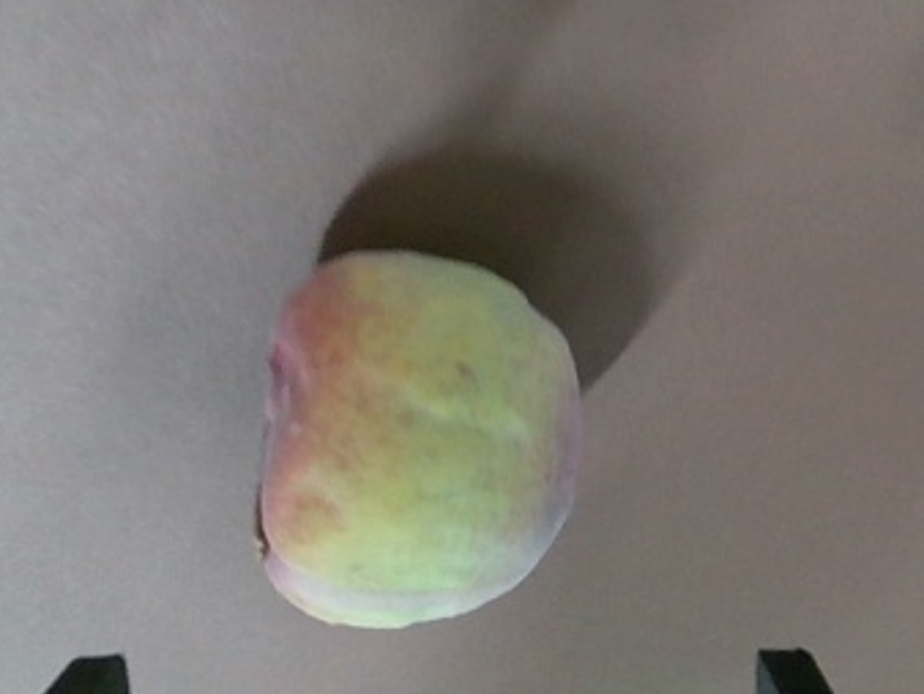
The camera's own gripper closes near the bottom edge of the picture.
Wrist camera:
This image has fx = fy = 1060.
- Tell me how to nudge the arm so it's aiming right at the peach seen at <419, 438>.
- Left by 0.6 cm, then up by 2.8 cm.
